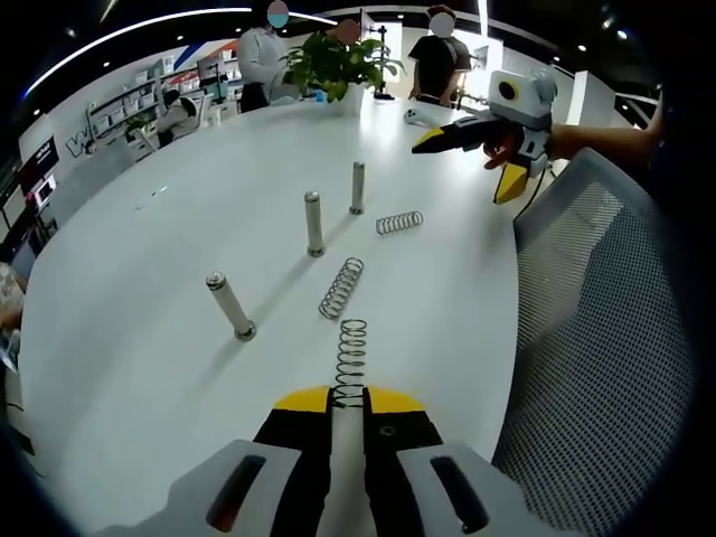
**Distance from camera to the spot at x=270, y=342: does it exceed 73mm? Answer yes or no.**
Yes

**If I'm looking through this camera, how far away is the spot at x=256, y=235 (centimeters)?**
22.8cm

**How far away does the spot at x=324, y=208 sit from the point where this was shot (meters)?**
0.262m

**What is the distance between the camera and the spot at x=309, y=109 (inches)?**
33.2in

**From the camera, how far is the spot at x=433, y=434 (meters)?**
0.064m

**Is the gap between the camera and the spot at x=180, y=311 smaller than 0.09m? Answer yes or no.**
No

